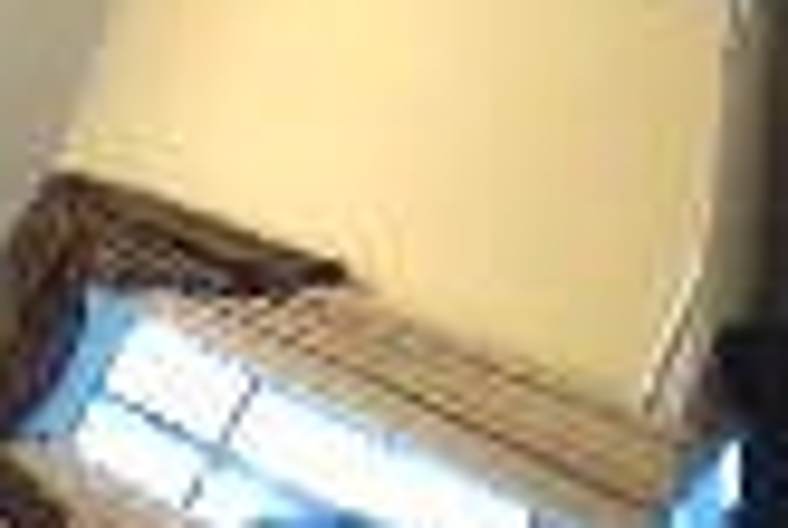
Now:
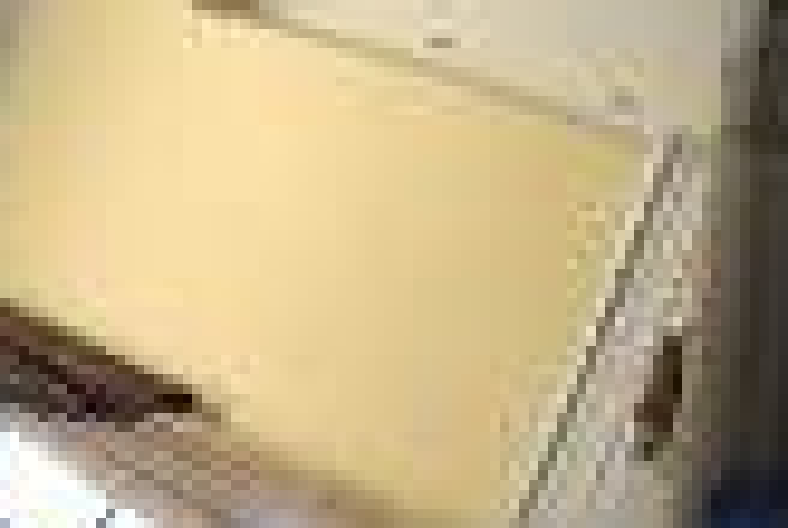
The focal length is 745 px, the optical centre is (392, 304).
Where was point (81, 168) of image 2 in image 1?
[210, 57]
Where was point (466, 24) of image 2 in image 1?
out of view
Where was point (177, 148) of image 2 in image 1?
[307, 31]
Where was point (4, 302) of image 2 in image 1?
[145, 191]
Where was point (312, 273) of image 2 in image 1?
[450, 144]
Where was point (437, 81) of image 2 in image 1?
out of view
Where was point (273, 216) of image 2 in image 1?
[409, 91]
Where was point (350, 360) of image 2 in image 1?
[492, 226]
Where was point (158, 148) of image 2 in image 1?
[287, 33]
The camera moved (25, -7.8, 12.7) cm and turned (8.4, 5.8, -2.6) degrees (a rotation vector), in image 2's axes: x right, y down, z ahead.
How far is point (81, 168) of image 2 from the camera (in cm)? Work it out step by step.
Same point in image 1: (210, 57)
Lens distortion: too large to triangulate
Depth ≈ 298.3 cm
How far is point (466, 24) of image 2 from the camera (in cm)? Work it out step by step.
Same point in image 1: out of view, so can't triangulate
Depth ≈ 271.7 cm
